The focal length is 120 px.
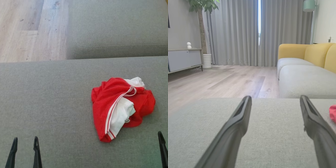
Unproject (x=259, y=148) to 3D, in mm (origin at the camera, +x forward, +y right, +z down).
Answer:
(256, 16, 136)

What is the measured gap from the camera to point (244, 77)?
8.179ft

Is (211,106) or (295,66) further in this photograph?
(295,66)

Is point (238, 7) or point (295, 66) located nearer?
point (295, 66)

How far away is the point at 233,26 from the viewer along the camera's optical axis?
3.719 metres

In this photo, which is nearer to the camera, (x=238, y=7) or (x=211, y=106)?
(x=211, y=106)

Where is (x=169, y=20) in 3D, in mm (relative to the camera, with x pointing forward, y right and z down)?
(2578, -1504, -1177)

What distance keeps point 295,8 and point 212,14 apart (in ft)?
7.594

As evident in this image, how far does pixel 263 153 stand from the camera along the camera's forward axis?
0.243 metres

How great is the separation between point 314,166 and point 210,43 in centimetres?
418.4

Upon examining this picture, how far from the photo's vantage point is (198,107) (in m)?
0.469

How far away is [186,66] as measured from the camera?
99.98 inches

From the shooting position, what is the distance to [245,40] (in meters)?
3.753

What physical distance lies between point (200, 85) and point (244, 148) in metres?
1.929

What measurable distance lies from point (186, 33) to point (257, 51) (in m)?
1.770

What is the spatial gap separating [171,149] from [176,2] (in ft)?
10.611

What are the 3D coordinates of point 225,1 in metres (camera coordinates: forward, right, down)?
(3.589, -0.694, -2.240)

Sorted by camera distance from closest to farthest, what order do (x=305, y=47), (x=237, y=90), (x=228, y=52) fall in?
(x=237, y=90)
(x=305, y=47)
(x=228, y=52)

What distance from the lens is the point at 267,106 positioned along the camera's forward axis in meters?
0.433

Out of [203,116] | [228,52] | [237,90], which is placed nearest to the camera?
[203,116]

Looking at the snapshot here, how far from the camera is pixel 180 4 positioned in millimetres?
2792

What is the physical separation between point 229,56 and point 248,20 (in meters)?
1.182

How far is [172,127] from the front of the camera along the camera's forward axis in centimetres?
36.5
